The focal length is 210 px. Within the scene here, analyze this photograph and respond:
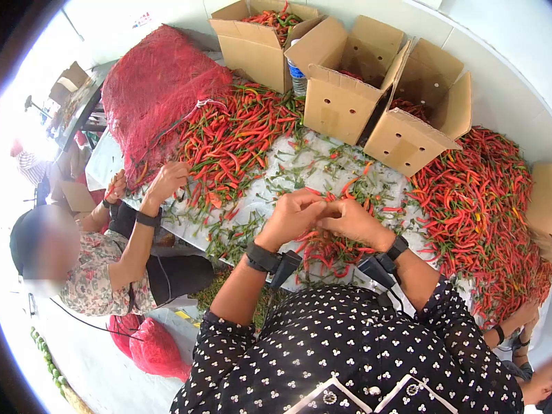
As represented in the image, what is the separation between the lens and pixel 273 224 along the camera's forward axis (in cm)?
34.1

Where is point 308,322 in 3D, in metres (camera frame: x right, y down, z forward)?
(0.037, 0.145, 0.237)

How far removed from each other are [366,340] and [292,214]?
21.6cm

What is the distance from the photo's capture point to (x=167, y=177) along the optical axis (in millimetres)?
470

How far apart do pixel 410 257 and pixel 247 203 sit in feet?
1.240

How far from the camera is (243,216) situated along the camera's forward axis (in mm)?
510

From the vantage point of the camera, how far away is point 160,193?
45.7cm

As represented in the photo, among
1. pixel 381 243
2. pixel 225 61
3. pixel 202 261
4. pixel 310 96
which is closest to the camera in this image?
pixel 381 243

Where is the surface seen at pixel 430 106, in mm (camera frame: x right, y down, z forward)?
(443, -315, 454)

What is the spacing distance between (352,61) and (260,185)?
0.460 metres

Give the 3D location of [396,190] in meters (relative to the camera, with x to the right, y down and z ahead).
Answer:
(0.311, -0.046, 0.490)

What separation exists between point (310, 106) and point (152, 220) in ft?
1.536

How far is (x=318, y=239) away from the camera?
0.459 m

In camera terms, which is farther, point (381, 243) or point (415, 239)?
point (415, 239)

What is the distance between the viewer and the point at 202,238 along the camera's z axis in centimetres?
50.8

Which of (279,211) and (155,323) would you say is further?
(155,323)

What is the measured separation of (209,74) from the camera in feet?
1.806

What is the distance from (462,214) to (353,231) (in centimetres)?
34.4

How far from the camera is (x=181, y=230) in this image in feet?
1.697

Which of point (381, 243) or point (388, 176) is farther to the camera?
point (388, 176)

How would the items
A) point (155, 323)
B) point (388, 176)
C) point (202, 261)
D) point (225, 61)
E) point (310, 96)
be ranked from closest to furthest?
point (310, 96) < point (388, 176) < point (225, 61) < point (202, 261) < point (155, 323)

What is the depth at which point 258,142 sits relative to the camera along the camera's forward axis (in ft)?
1.748

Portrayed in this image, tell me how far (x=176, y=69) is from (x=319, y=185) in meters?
0.639
